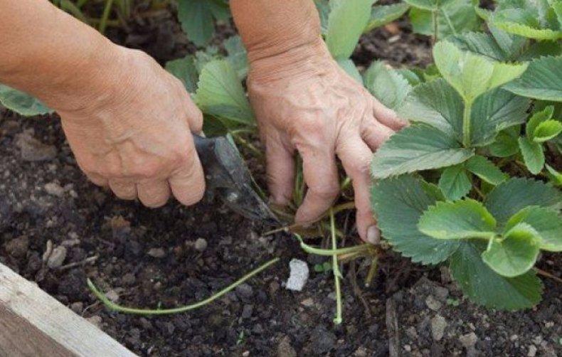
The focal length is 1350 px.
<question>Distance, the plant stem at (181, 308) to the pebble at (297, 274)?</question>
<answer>About 9.4cm</answer>
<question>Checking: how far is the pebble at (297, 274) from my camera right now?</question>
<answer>About 105.7cm</answer>
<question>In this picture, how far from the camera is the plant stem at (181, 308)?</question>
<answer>About 103.7cm</answer>
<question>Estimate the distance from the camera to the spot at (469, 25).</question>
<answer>About 109.6cm</answer>
